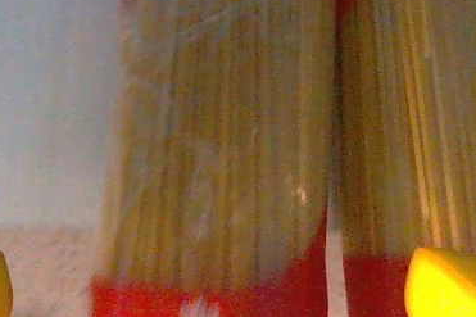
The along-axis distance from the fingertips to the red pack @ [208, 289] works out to 3.6 cm.
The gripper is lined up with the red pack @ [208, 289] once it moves 0.1 cm to the right and 4.4 cm down.
